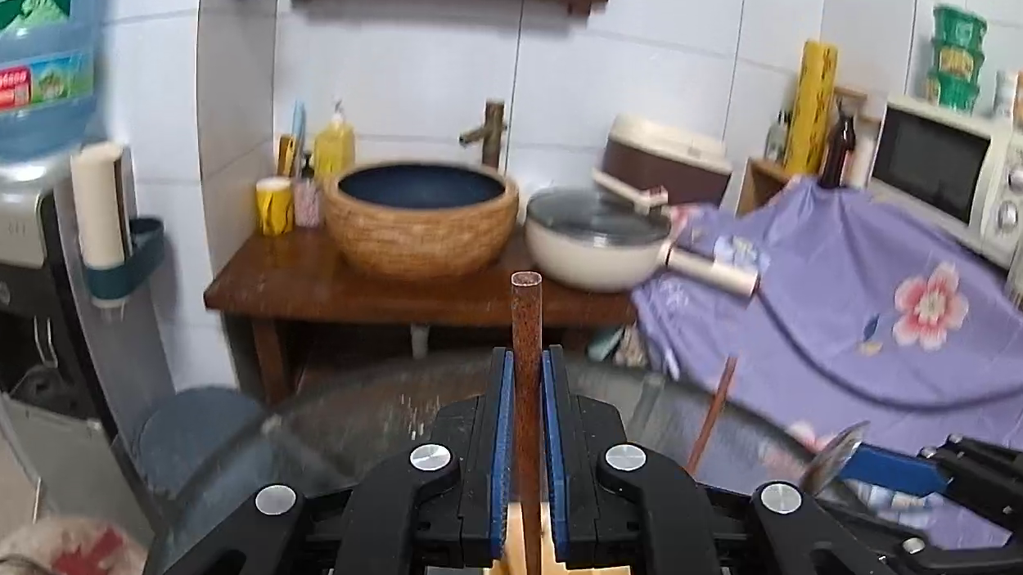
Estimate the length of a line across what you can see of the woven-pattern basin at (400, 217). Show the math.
Real size ~ 35.3 cm
Opposite edges: (325, 221), (515, 221)
Size in pixels = 515 - 325 = 190 px
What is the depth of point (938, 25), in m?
0.774
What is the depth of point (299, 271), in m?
0.880
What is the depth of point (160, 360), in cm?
82.8
